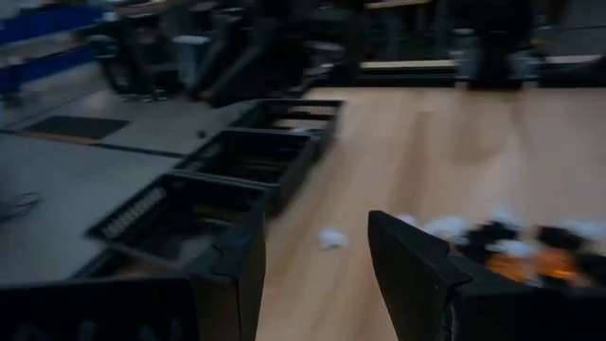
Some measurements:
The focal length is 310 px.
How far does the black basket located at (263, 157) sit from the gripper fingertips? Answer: about 34.0 cm
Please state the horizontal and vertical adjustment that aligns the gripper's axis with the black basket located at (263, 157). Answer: 7.1 cm left and 7.4 cm down
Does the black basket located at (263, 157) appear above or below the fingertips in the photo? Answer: above
